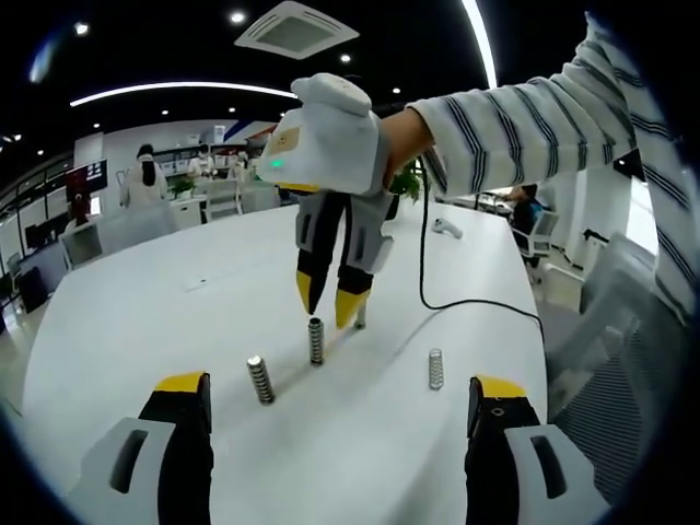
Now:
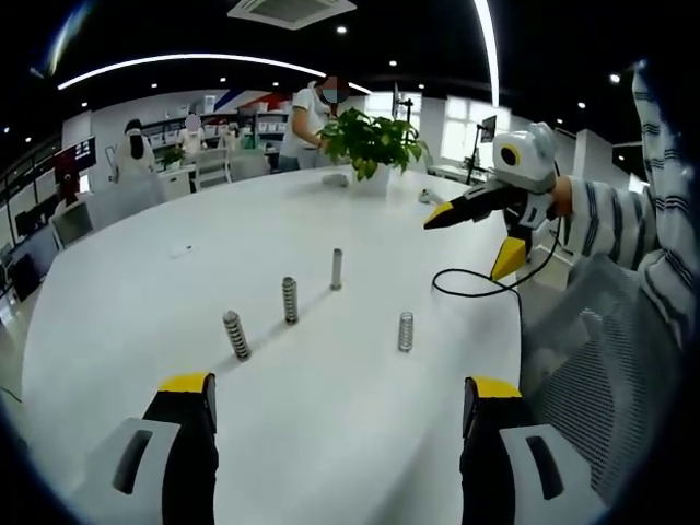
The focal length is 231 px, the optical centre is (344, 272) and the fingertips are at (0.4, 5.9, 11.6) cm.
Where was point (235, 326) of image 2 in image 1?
[260, 371]
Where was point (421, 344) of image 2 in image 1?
[450, 381]
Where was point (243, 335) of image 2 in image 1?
[268, 379]
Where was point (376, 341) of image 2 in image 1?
[405, 381]
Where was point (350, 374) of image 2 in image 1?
[381, 417]
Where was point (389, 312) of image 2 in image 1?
[417, 350]
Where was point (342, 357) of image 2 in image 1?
[372, 399]
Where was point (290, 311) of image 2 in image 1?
[316, 352]
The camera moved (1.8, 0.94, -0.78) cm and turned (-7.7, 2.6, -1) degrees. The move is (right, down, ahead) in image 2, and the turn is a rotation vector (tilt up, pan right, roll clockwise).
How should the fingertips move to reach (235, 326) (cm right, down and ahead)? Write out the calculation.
Same point in image 1: (260, 371)
Lens distortion: too large to triangulate
Depth by eye: about 18.4 cm
Right of the camera: about -9.5 cm
Down from the camera: about 4.8 cm
From the fingertips = (right, down, depth) - fingertips = (-9.5, 4.8, 18.4) - (0.4, 5.9, 11.6) = (-9.9, -1.1, 6.8) cm
Would closing now pinch that exact spot? no
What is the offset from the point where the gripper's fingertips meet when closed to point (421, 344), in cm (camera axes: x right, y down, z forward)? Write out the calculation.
Same point in image 1: (450, 381)
Lens distortion: too large to triangulate
Depth by eye: about 24.1 cm
Right of the camera: about 8.7 cm
Down from the camera: about 8.1 cm
From the fingertips = (right, down, depth) - fingertips = (8.7, 8.1, 24.1) - (0.4, 5.9, 11.6) = (8.3, 2.2, 12.5) cm
Would closing now pinch that exact spot? no
